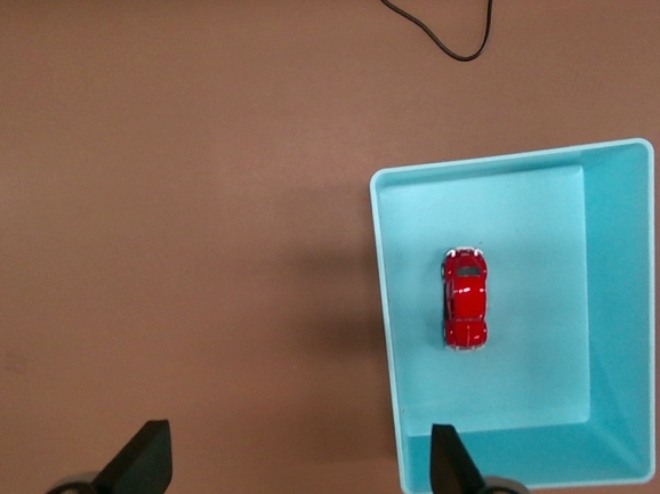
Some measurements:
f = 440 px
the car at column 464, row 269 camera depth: 457mm.
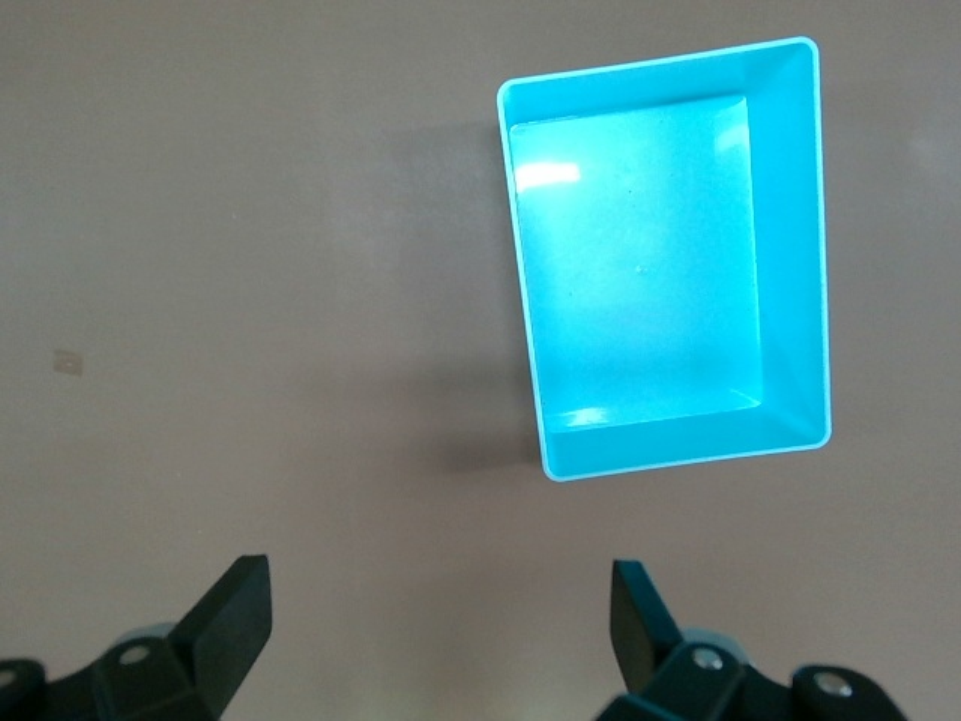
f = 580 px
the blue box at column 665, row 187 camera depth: 540mm.
